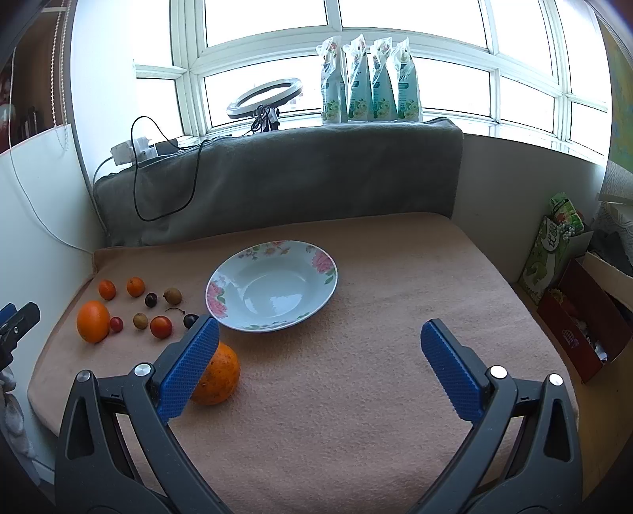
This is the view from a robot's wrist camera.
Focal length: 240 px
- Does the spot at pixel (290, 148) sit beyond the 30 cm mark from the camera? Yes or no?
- yes
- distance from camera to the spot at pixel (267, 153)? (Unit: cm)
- 38.0 cm.
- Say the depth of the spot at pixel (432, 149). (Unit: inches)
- Around 15.0 in.
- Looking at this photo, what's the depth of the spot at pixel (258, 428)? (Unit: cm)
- About 17.6 cm.
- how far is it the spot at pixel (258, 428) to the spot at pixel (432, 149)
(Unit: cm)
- My estimate is 48.0 cm.
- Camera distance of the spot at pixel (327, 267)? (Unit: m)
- Roughly 0.330 m.
